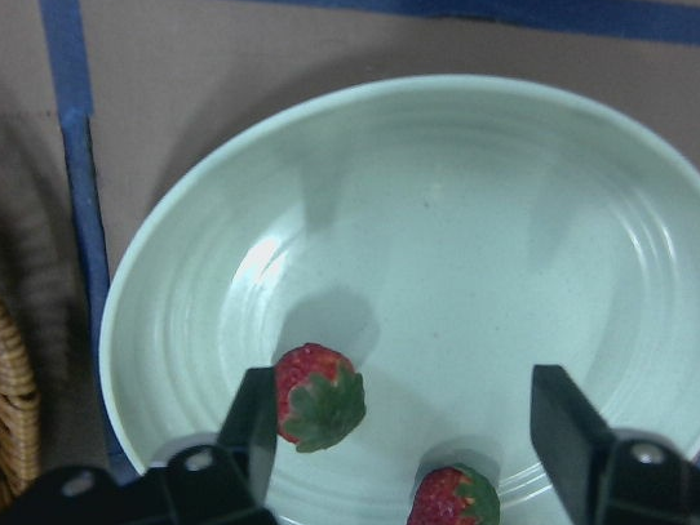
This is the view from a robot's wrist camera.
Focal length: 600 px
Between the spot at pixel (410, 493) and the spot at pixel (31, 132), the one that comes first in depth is the spot at pixel (31, 132).
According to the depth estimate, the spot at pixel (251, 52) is 16 cm from the camera.
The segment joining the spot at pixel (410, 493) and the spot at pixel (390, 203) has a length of 13 cm.
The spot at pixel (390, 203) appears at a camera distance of 17 cm.
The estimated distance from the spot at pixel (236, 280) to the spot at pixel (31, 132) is 7 cm.
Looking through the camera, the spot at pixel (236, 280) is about 18 cm away.
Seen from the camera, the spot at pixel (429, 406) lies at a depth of 22 cm.
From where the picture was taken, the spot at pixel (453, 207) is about 17 cm away.
